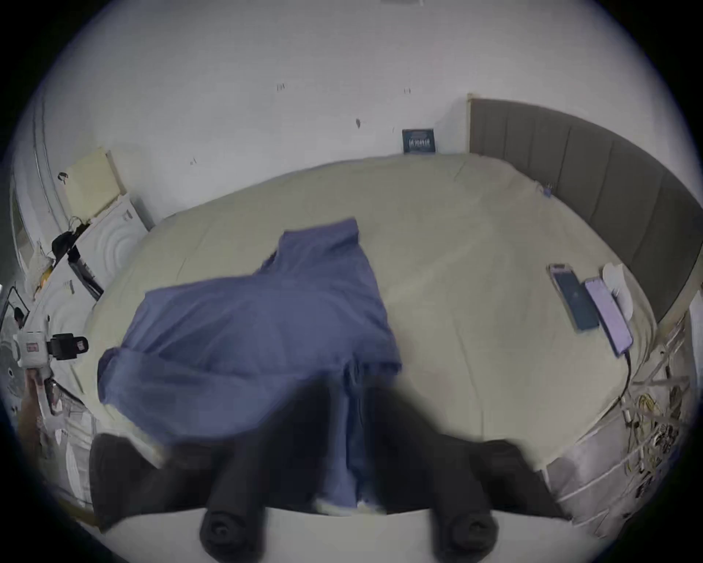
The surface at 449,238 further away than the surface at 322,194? No
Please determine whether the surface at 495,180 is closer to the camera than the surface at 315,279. No
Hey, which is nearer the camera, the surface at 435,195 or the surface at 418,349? The surface at 418,349
